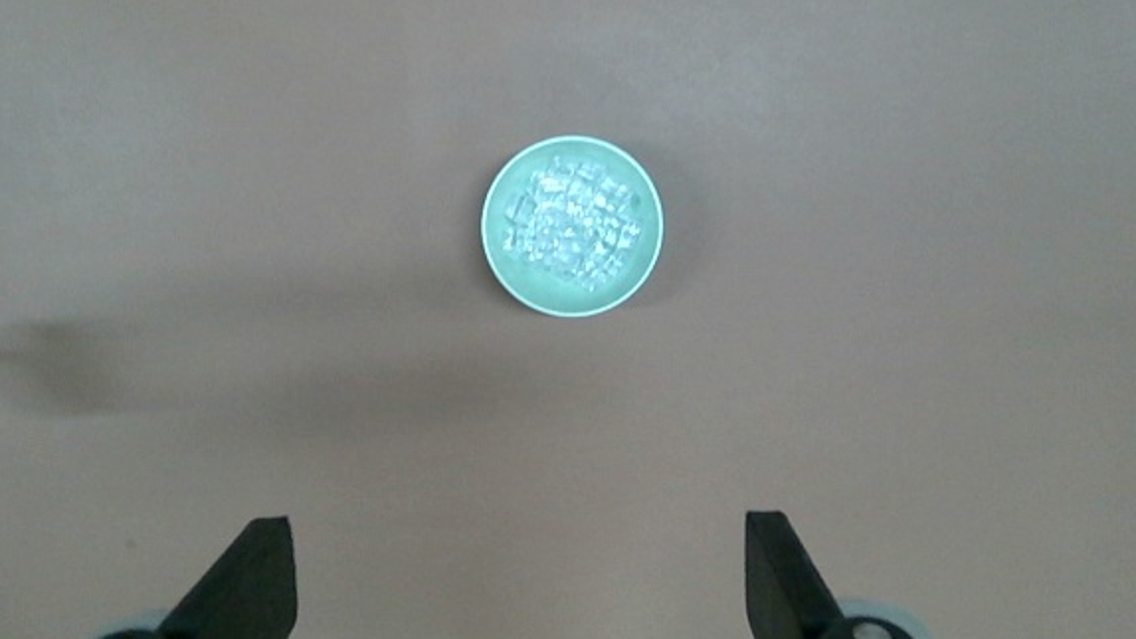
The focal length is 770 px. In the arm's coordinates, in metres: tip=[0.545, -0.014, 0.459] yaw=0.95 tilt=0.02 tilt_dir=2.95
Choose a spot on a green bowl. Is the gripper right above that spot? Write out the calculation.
Green bowl: pixel (547, 293)
Where the gripper would land: (555, 267)
Offset right in the picture: about -0.007 m
Offset up in the picture: about -0.020 m
Picture right, in the arm's axes = (cos(yaw), sin(yaw)) = (cos(0.95), sin(0.95)) = (0.582, 0.813)
Picture up, in the arm's axes = (-sin(yaw), cos(yaw)) = (-0.813, 0.582)
Move = offset right * picture right + offset up * picture up = -0.007 * (0.582, 0.813) + (-0.020) * (-0.813, 0.582) = (0.012, -0.017) m
Goal = tip + move = (0.545, -0.014) + (0.012, -0.017) = (0.557, -0.031) m
Length of the move = sqrt(0.012^2 + (-0.017)^2) = 0.021 m
Lined up (within 0.02 m)? 0.021 >= 0.02, so no
